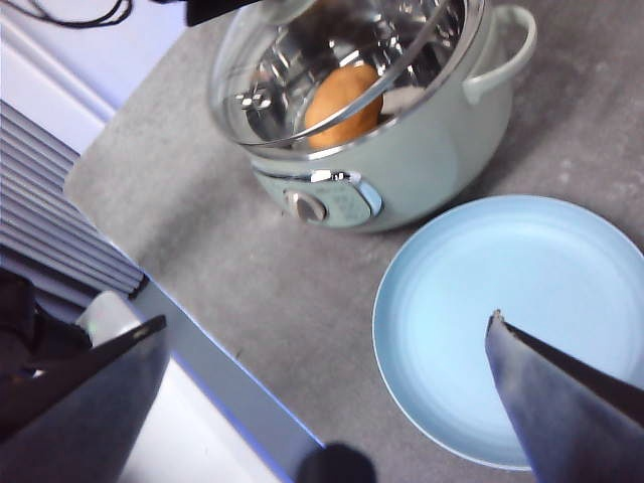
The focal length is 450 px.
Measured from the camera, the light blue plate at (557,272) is 13.7 inches away.
